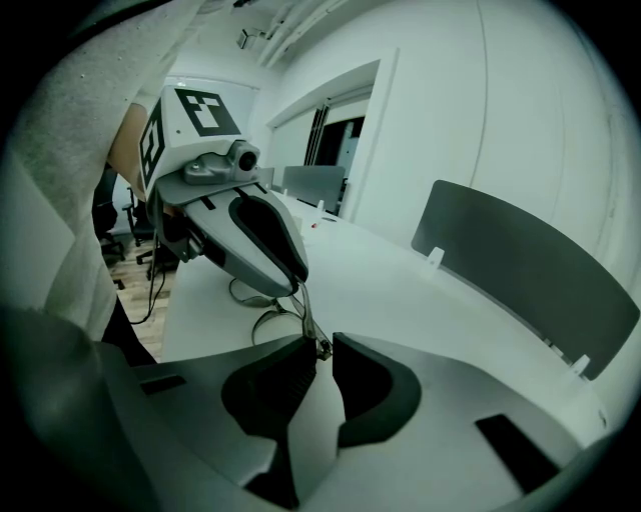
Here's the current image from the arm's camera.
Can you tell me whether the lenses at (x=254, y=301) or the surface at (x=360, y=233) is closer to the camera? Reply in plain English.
Of the lenses at (x=254, y=301) and the surface at (x=360, y=233), nearest the camera position is the lenses at (x=254, y=301).

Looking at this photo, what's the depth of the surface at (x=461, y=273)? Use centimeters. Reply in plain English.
From the viewpoint of this photo, the surface at (x=461, y=273) is 34.4 centimeters away.

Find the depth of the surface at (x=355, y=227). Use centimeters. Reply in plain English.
The estimated depth of the surface at (x=355, y=227) from the camera is 65.3 centimeters.

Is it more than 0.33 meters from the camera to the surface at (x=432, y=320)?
no

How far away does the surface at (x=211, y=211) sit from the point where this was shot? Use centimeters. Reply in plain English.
The surface at (x=211, y=211) appears at a camera distance of 9.5 centimeters.

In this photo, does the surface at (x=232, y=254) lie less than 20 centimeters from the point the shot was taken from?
yes

